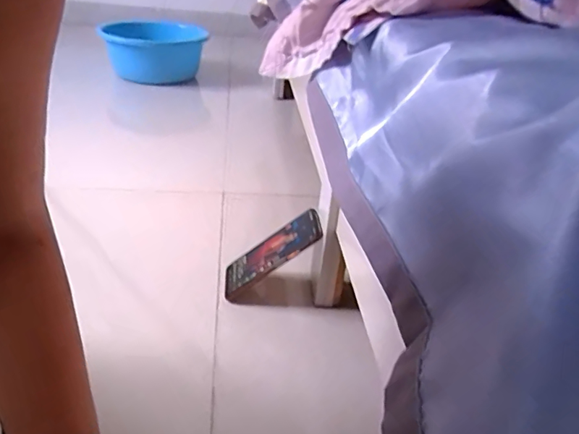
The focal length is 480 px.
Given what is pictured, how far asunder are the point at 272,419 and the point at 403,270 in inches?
20.36

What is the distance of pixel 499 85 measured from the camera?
254 millimetres

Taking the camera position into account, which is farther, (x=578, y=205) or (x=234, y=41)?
(x=234, y=41)

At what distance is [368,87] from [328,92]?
0.09m

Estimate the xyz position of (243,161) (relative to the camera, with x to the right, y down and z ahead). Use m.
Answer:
(-0.145, -0.175, 1.529)

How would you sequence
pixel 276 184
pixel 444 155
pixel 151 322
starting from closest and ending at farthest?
pixel 444 155 → pixel 151 322 → pixel 276 184

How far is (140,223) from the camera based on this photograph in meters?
0.96

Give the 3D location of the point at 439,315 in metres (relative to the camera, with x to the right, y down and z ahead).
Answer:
(0.075, 0.049, 0.242)

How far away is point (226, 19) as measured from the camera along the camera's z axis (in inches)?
67.52

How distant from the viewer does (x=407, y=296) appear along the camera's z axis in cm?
27.8

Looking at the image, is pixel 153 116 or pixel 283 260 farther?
pixel 153 116

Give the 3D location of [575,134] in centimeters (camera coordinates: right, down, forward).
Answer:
(11.6, -3.3, 19.6)

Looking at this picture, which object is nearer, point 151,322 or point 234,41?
point 151,322

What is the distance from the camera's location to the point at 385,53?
39.1 cm

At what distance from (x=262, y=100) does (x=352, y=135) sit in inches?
45.95

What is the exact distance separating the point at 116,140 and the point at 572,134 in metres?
1.64

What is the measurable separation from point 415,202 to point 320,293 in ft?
1.30

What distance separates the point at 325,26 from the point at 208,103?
1.17m

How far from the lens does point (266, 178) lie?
1.47 metres

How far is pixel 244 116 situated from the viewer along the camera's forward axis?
1.57 meters

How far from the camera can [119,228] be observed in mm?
955

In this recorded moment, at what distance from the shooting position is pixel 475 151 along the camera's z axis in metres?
0.24

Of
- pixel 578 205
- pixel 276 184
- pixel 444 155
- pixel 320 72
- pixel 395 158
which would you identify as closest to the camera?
pixel 578 205
